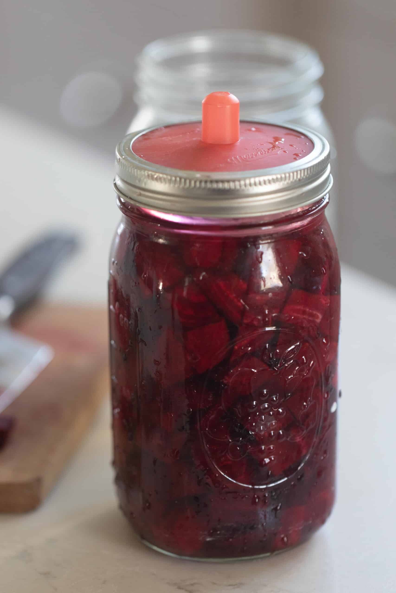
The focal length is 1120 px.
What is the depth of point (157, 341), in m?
0.480
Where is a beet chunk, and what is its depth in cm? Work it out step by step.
Location: (206, 345)
Opposite edges: (191, 367), (223, 320)
Size in pixels = √((223 - 191)² + (367 - 320)²) = 57 px
Physical size ≈ 2.4 cm
Distance = focal length × physical size / size in pixels = 1120 × 2.4 / 57 = 47.2 cm
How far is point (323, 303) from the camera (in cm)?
48.6
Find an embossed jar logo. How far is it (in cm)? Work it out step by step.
Location: (265, 410)
Opposite edges: (243, 484), (287, 330)
Size in pixels = √((287 - 243)² + (484 - 330)²) = 160 px
Physical size ≈ 7.0 cm
Distance = focal length × physical size / size in pixels = 1120 × 7.0 / 160 = 49.0 cm
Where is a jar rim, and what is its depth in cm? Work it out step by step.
Location: (224, 185)
Opposite edges: (114, 185), (331, 181)
Size in pixels = √((331 - 114)² + (185 - 181)²) = 217 px
Physical size ≈ 8.8 cm
Distance = focal length × physical size / size in pixels = 1120 × 8.8 / 217 = 45.4 cm
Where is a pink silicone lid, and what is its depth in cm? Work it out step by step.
Location: (222, 141)
Opposite edges: (133, 141), (311, 141)
Size in pixels = 311 - 133 = 178 px
Physical size ≈ 7.6 cm
Distance = focal length × physical size / size in pixels = 1120 × 7.6 / 178 = 47.8 cm
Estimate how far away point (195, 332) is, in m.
0.469
